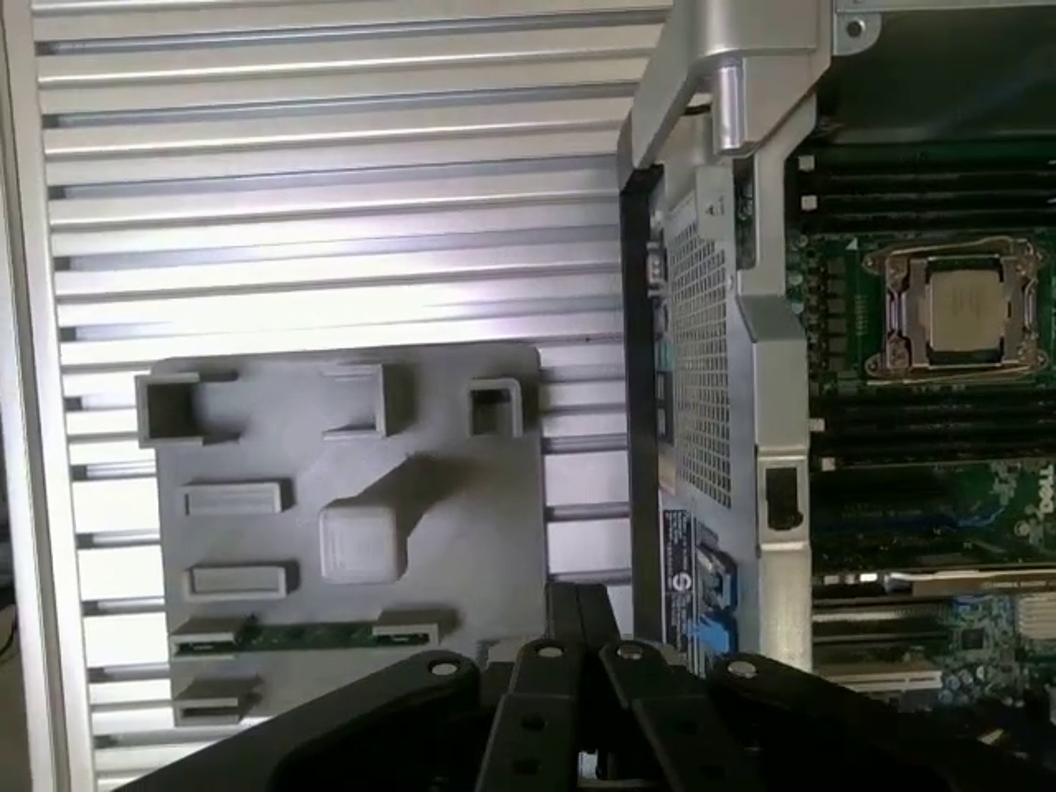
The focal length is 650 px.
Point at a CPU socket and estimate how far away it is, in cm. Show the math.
Location: (959, 301)
Edges: (885, 312), (1037, 304)
Size in pixels = sqrt((1037 - 885)^2 + (312 - 304)^2) = 152 px
Actual size: about 8.3 cm
Distance = focal length * actual size / size in pixels = 650 * 8.3 / 152 = 35.5 cm
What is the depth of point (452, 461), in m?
0.367
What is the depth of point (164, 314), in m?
0.370
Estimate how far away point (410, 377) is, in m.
0.366
